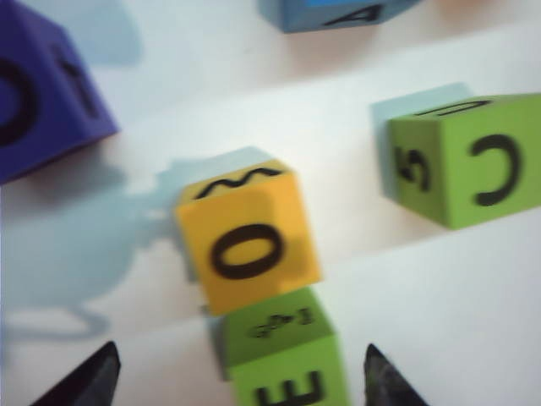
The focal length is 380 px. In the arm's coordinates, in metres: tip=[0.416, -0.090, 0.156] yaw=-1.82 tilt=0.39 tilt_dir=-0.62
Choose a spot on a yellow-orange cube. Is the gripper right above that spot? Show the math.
Yellow-orange cube: pixel (248, 242)
Going straight down, the gripper lands at: (232, 272)
Offset right in the image ≈ 0.007 m
Offset up in the image ≈ 0.013 m
Image right, in the arm's axes = (cos(yaw), sin(yaw)) = (cos(-1.82), sin(-1.82)) = (-0.247, -0.969)
Image up, in the arm's axes = (-sin(yaw), cos(yaw)) = (0.969, -0.247)
Move = offset right · image right + offset up · image up = 0.007 · (-0.247, -0.969) + 0.013 · (0.969, -0.247) = (0.011, -0.010) m
Goal = tip + move = (0.416, -0.090) + (0.011, -0.010) = (0.427, -0.100) m
Distance to move = √(0.011² + (-0.010)²) = 0.015 m
Lined up (within 0.02 m)? 0.015 < 0.02, so yes
